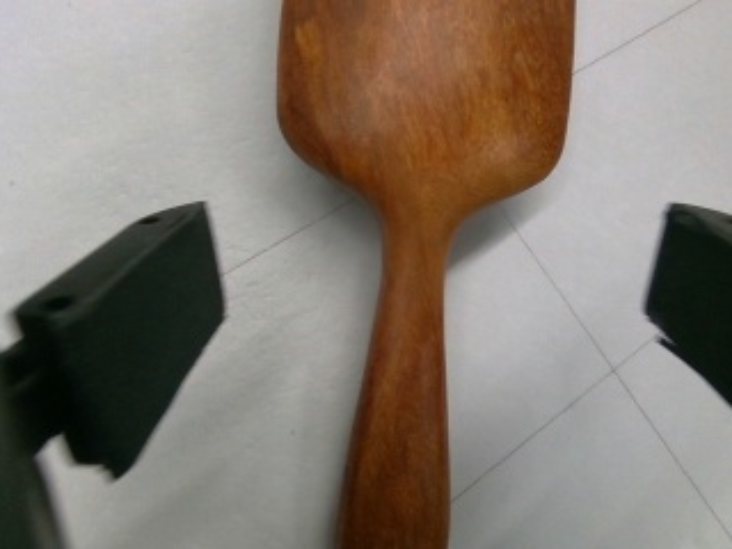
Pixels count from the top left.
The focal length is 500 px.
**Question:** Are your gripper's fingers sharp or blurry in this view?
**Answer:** Somewhat blurry

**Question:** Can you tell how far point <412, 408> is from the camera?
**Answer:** 12.3 cm

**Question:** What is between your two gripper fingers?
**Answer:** A brown wooden utensil

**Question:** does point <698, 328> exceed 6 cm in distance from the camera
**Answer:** Yes

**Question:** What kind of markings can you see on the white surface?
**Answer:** Thin, dark straight lines

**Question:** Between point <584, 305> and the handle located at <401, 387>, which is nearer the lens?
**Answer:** The handle located at <401, 387>

